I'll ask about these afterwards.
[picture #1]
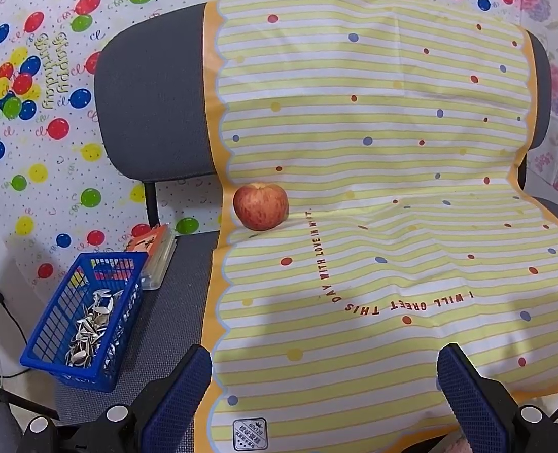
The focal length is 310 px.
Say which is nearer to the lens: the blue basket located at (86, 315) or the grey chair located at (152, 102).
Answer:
The blue basket is closer.
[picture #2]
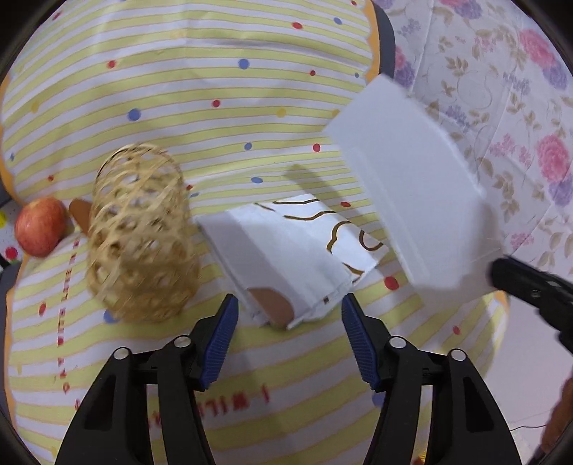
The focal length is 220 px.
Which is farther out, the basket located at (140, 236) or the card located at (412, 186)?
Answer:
The farther one is the card.
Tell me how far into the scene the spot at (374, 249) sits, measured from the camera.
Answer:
20 cm from the camera.
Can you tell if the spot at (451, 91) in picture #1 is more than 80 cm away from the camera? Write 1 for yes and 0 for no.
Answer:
0
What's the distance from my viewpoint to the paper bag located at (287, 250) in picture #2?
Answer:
About 18 cm from the camera.
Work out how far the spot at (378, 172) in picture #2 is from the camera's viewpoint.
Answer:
15 cm from the camera.
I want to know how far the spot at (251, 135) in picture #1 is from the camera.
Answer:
Roughly 45 cm.
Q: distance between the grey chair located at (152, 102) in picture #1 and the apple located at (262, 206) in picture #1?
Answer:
Roughly 24 cm.
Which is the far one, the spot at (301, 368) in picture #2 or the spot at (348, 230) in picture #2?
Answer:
the spot at (348, 230) in picture #2
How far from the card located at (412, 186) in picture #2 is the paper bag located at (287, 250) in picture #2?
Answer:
Roughly 11 cm.
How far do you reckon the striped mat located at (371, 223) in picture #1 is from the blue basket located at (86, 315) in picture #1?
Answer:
Roughly 42 cm.
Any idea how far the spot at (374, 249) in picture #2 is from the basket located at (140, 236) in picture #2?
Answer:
Roughly 19 cm in a straight line.
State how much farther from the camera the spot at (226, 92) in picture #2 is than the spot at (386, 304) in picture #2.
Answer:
Around 5 cm deeper.
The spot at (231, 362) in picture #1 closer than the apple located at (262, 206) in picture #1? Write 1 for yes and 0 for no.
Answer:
1
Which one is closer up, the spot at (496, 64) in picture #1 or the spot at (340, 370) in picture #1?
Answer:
I'd say the spot at (340, 370) in picture #1.
